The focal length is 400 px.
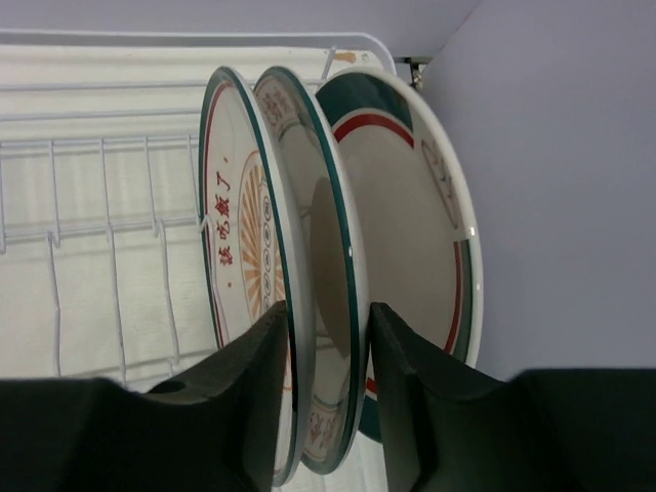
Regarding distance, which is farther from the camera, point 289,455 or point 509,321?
point 509,321

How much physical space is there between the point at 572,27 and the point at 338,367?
0.860ft

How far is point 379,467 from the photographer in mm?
320

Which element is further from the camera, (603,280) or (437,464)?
(603,280)

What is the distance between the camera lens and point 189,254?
1.003 ft

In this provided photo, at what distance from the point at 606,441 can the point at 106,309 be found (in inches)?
12.41

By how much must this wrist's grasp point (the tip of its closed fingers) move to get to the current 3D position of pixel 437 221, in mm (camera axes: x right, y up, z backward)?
(45, 34, -17)

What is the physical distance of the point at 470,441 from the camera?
0.167ft

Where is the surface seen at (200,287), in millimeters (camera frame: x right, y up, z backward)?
(-100, -29, -304)

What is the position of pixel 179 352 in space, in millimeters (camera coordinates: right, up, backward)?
(-112, -76, -295)

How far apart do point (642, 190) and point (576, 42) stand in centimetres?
10.5

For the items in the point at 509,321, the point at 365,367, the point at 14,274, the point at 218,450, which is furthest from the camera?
the point at 509,321

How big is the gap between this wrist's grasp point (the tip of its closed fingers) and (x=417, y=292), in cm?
5.3

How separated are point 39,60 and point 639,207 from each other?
415 millimetres

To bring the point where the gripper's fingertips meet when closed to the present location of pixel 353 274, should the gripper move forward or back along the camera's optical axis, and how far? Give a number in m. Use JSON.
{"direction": "back", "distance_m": 0.022}

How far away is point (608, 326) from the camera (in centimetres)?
24.7

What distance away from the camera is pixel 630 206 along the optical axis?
22.9 centimetres

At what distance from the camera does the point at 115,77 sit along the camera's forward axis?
311 millimetres

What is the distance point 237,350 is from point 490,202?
0.297 meters

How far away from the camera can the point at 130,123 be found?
0.309m

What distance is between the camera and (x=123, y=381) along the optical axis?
0.281 metres

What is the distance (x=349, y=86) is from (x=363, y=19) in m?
0.190

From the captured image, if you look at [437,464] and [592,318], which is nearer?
[437,464]

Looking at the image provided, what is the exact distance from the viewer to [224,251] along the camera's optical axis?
0.861ft

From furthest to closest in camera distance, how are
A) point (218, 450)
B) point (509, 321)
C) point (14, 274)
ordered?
point (509, 321) > point (14, 274) > point (218, 450)

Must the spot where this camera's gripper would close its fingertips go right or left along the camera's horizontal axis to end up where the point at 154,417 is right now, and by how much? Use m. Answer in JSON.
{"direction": "left", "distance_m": 0.018}

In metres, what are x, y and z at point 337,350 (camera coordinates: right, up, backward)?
(0.002, -0.038, -0.151)
